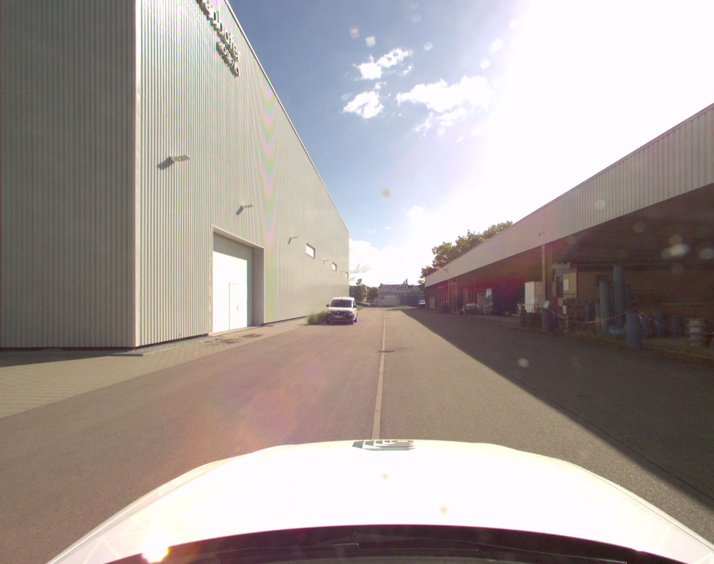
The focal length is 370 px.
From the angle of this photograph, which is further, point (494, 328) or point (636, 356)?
point (494, 328)

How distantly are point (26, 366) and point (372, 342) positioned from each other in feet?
32.0

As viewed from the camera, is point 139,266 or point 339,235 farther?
point 339,235

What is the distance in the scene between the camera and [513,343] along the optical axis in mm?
11800

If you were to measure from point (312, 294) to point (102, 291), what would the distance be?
24959mm

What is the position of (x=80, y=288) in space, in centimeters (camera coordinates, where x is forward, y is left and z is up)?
(1089, 766, -19)

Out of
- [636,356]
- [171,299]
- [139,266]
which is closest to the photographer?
[636,356]

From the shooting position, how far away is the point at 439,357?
960cm

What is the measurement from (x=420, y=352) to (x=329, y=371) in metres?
3.69

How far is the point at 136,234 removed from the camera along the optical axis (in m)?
10.8

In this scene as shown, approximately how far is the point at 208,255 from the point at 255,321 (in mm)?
7282

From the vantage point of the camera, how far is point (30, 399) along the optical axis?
5759mm

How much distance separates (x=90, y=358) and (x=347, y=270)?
190ft

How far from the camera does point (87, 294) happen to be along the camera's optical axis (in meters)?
10.8

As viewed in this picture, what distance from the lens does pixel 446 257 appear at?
239ft

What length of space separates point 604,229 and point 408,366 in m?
17.8

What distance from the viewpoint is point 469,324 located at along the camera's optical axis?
2119 centimetres

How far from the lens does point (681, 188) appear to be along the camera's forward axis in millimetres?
8949

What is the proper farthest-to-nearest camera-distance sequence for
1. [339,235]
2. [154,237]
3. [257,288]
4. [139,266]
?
1. [339,235]
2. [257,288]
3. [154,237]
4. [139,266]

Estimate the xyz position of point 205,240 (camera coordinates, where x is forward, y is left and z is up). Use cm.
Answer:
(1484, 577, 155)

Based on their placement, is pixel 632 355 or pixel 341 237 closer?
pixel 632 355

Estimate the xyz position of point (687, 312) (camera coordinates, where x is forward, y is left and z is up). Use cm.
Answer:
(1212, -1133, -104)

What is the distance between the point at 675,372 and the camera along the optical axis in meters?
6.70
